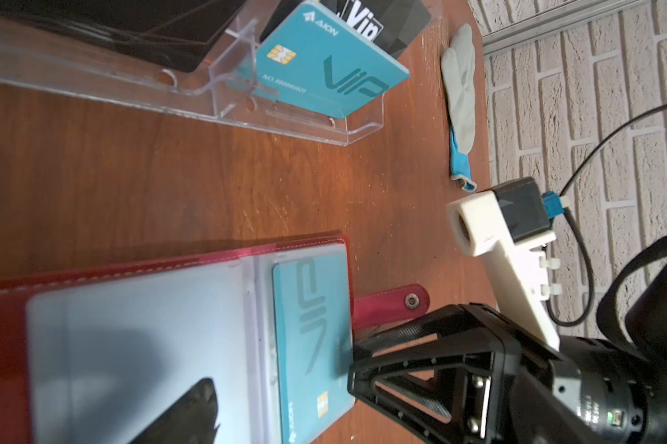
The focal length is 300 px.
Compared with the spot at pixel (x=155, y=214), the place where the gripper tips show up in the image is lower.
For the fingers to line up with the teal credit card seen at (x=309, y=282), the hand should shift 0.028 metres left.
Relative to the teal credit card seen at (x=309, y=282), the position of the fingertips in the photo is lower.
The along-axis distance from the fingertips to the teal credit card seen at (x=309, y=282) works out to 0.066 metres.
